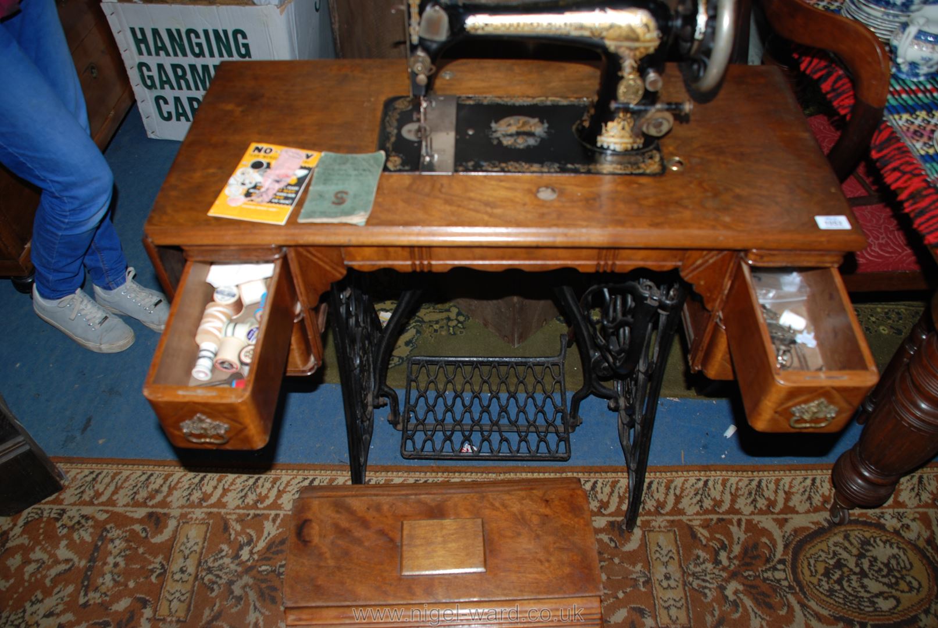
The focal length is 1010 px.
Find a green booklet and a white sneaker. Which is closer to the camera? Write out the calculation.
Green booklet: pixel (342, 188), depth ≈ 129.1 cm
White sneaker: pixel (84, 321), depth ≈ 191.9 cm
Compare the depths: 129.1 < 191.9
Answer: green booklet
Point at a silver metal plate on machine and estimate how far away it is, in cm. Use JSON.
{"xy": [438, 135], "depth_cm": 136.2}
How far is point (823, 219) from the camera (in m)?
1.266
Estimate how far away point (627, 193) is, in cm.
129.8
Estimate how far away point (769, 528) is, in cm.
169.8
